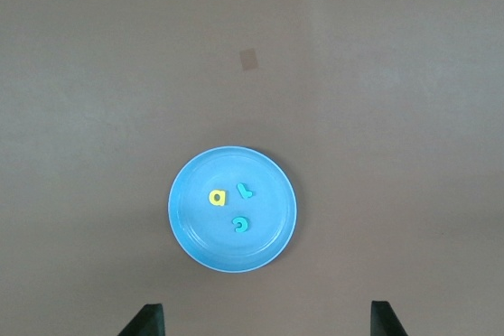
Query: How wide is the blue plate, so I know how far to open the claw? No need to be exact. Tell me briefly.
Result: 0.20 m or so.
